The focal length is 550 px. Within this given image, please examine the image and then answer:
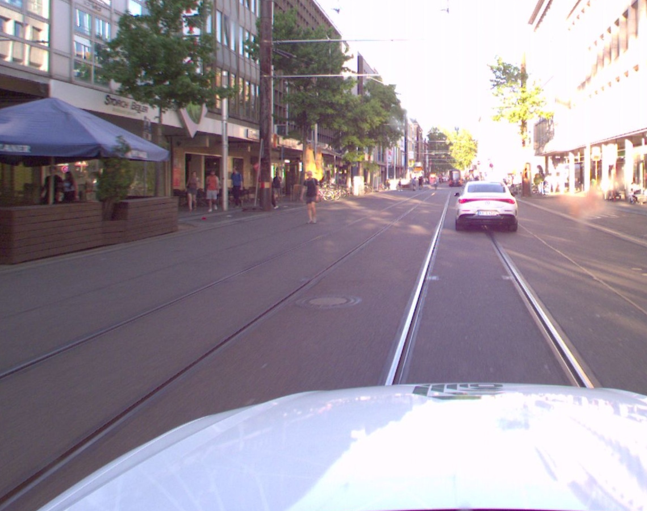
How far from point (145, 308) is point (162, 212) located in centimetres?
897

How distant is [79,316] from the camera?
719 centimetres

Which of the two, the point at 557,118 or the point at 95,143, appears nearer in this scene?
the point at 95,143

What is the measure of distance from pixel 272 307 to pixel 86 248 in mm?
7585

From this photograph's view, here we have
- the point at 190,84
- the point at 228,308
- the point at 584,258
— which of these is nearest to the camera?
the point at 228,308

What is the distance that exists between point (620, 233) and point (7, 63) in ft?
61.2

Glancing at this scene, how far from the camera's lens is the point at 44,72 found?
1936cm

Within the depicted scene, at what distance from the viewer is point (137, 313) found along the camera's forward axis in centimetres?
729

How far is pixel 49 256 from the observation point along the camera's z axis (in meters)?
12.4

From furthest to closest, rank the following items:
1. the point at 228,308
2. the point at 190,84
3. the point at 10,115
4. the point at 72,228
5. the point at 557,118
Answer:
1. the point at 557,118
2. the point at 190,84
3. the point at 10,115
4. the point at 72,228
5. the point at 228,308

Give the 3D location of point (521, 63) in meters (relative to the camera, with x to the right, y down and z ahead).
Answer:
(17.02, -16.30, 43.65)

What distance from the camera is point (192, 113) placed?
22.6m

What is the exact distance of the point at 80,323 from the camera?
685cm

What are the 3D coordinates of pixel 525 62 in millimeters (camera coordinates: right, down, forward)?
(15584, -14674, 39055)

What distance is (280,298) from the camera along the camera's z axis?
7.61 meters

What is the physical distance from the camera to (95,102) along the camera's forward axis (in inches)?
686

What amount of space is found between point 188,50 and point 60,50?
17.7 feet

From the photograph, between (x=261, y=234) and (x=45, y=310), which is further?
(x=261, y=234)

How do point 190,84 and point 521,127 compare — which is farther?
point 521,127

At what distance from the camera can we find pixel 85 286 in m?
9.05

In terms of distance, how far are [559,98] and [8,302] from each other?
44479 millimetres

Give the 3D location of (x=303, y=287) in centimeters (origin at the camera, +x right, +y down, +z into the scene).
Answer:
(-20, 43, 857)

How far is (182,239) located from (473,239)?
23.8ft
